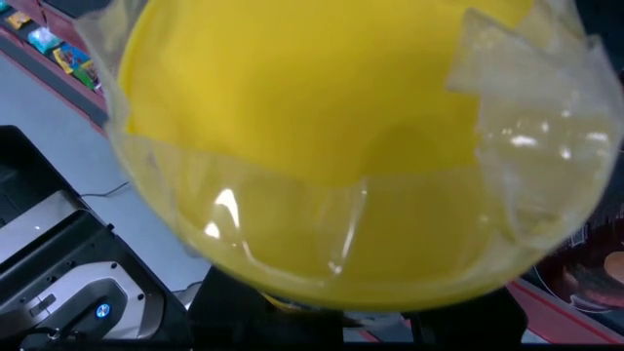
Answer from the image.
Estimate how far from the lens the spot at <124, 294> is. I need it in inches. Round it.
16 inches.
Which of these is closer to the viewer: the spot at <526, 291> or the spot at <20, 223>?
The spot at <526, 291>.
what is distance of the spot at <50, 106> to the camera
I need it in inches. Round it.
71 inches.
Could you check which is nearer to the camera, the spot at <19, 93> or the spot at <37, 243>?
The spot at <37, 243>.
How much distance separates the camera from the spot at <67, 252> in inches? Round it.
17 inches.
Measure how far the spot at <124, 294> and the spot at <526, 291> are from each other. I need it in inches. Round it.
17 inches.
